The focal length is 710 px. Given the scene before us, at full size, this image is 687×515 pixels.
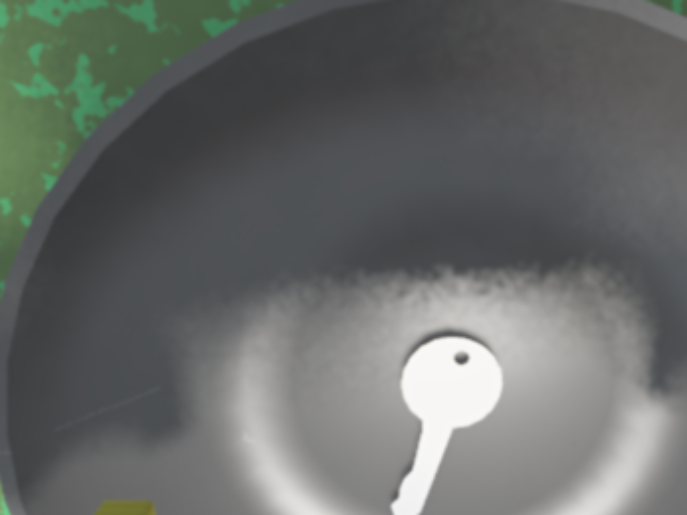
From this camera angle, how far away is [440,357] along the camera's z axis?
153 millimetres

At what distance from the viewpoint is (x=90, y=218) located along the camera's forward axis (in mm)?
128

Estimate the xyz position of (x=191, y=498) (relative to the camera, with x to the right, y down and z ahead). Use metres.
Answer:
(-0.033, 0.054, 0.163)

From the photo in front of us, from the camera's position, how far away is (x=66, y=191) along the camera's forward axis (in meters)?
0.120

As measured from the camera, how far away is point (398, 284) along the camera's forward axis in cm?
15.2

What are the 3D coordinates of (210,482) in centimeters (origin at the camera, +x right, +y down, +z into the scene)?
(-2.9, 5.1, 16.5)

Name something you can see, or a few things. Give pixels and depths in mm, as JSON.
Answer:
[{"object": "bowl", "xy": [519, 224], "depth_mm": 145}, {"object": "key", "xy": [444, 403], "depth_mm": 156}]

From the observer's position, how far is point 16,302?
5.02 inches

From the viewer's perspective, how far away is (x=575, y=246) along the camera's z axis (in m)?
0.145

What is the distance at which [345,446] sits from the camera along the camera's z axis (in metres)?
0.166

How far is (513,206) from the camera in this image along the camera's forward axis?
0.144m
